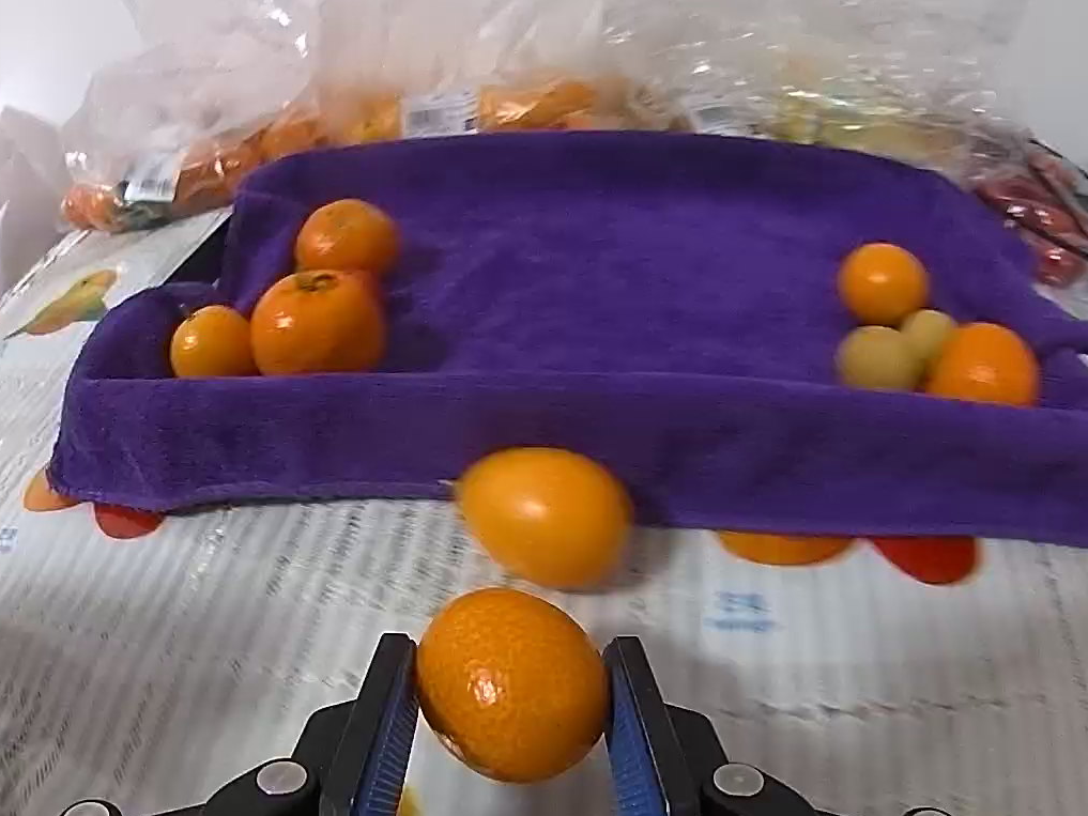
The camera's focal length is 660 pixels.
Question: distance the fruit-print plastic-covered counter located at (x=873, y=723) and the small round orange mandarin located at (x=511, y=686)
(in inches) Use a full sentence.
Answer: The estimated distance from the small round orange mandarin located at (x=511, y=686) to the fruit-print plastic-covered counter located at (x=873, y=723) is 3.5 in.

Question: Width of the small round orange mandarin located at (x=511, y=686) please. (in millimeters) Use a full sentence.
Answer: The real width of the small round orange mandarin located at (x=511, y=686) is roughly 34 mm.

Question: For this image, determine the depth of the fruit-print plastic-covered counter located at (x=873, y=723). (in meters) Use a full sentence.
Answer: Relative to the camera, the fruit-print plastic-covered counter located at (x=873, y=723) sits at a depth of 0.126 m.

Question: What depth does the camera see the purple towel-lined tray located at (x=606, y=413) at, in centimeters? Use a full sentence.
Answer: The purple towel-lined tray located at (x=606, y=413) sits 15.5 cm from the camera.

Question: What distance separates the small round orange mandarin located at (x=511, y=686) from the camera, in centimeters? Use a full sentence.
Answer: Seen from the camera, the small round orange mandarin located at (x=511, y=686) lies at a depth of 9.8 cm.

